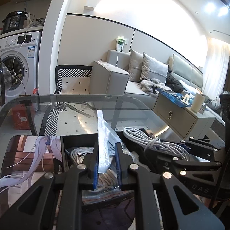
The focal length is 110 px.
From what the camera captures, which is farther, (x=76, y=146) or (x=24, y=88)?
(x=24, y=88)

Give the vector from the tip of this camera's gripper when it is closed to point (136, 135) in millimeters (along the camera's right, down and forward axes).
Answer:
(43, -5, 42)

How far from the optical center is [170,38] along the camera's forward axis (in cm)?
157.8

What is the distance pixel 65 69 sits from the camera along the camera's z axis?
51.96 inches

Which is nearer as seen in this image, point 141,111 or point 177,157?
point 177,157

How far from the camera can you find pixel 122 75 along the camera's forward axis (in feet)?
2.886

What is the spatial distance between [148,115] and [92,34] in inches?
54.86

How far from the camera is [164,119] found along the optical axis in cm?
84.2

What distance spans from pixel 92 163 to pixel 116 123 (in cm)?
30.2

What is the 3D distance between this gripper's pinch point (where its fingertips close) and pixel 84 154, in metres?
0.064

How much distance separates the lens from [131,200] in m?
0.157

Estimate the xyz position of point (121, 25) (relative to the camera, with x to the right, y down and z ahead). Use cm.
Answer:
(11.8, -135.0, 122.3)

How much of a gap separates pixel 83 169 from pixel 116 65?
155.1 centimetres

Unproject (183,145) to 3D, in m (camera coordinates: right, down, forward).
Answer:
(0.110, 0.047, 0.145)

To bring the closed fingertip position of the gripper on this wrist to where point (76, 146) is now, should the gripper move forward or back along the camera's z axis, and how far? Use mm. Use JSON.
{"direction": "forward", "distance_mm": 53}

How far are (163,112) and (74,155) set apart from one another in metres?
0.835

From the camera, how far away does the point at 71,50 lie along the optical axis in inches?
48.25

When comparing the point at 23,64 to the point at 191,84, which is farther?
the point at 191,84

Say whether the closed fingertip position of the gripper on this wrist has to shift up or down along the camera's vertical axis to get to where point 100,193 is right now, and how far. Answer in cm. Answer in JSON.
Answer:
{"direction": "down", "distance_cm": 6.1}

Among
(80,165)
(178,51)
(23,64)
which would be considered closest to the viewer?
(80,165)

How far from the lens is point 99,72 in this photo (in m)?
1.120

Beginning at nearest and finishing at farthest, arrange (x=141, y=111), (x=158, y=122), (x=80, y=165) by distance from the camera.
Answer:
1. (x=80, y=165)
2. (x=158, y=122)
3. (x=141, y=111)

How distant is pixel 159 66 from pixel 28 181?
1.647 m

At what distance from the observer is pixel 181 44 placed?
173.1 cm

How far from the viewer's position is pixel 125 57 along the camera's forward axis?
1.426m

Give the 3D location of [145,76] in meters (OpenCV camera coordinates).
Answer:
(0.406, -0.495, 1.325)

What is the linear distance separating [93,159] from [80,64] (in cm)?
158.2
